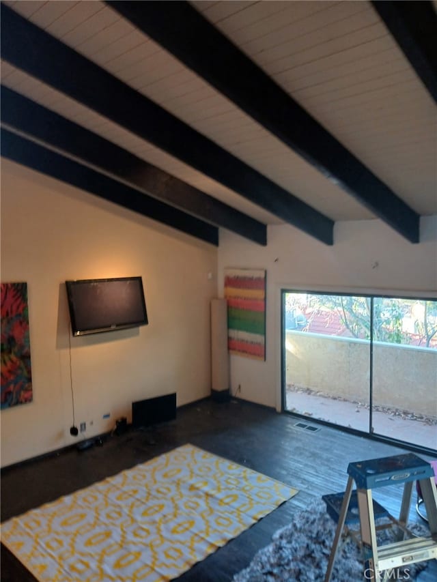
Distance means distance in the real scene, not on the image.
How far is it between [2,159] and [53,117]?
1031 mm

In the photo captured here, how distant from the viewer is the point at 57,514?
12.5ft

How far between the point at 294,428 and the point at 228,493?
1.76 metres

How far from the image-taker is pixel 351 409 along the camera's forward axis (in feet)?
19.9

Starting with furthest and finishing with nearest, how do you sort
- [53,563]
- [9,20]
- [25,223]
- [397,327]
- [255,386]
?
1. [255,386]
2. [397,327]
3. [25,223]
4. [53,563]
5. [9,20]

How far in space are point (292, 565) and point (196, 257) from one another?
164 inches

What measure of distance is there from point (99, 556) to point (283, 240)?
4.16 metres

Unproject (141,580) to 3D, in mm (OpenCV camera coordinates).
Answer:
(-536, 2022, 3059)

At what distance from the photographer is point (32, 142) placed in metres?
4.44

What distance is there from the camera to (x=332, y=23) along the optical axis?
7.08 ft

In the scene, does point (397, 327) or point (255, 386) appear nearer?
point (397, 327)

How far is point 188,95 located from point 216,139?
640 mm

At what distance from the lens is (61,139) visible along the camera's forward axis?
12.2 feet

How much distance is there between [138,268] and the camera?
221 inches

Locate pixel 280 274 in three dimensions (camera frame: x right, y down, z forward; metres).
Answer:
(0.85, -0.22, 6.01)

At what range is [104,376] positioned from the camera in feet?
17.5

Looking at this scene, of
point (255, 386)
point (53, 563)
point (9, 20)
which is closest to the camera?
point (9, 20)

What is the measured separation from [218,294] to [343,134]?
388cm

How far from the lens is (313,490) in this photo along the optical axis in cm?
414

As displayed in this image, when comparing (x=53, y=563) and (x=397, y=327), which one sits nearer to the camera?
(x=53, y=563)

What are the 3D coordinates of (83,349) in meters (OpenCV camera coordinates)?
(-1.57, 0.68, 5.11)

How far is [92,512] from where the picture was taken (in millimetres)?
3844

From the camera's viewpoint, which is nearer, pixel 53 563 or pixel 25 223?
pixel 53 563
